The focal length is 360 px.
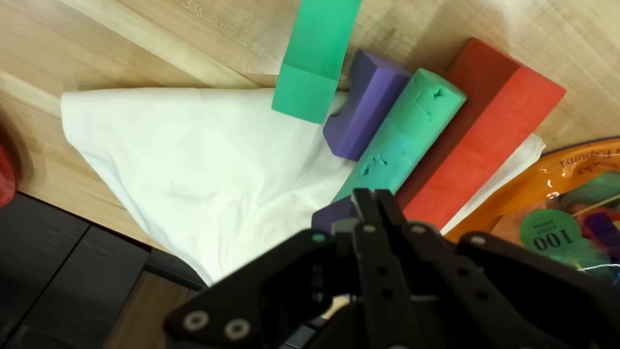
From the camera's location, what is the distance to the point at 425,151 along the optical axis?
242mm

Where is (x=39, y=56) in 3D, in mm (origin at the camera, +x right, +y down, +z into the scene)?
(-244, -107, 321)

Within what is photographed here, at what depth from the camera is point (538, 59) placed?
0.892 ft

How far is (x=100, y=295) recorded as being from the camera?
2041mm

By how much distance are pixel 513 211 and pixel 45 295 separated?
231.4 cm

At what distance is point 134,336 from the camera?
2158 mm

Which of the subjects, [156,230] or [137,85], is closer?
[137,85]

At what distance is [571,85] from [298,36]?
0.729 ft

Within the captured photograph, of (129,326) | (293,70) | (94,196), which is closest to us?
(293,70)

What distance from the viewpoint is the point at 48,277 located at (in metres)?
1.926

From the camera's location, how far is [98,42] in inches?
11.99

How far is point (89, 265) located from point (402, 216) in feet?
7.852

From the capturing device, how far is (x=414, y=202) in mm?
251

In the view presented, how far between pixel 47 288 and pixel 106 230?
0.430 metres

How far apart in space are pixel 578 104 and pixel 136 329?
8.198 feet

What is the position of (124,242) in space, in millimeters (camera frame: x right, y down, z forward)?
(-1171, 418, 2233)

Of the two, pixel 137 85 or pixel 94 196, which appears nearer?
pixel 137 85

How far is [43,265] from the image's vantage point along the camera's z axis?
6.353 ft

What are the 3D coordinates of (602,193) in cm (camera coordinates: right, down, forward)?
(23.6, 1.5, 28.8)

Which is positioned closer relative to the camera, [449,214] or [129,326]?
[449,214]

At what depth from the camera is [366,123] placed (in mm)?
263

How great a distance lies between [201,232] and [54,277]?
6.892 ft

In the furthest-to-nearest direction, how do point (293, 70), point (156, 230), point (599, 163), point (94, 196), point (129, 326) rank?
point (129, 326)
point (94, 196)
point (156, 230)
point (599, 163)
point (293, 70)
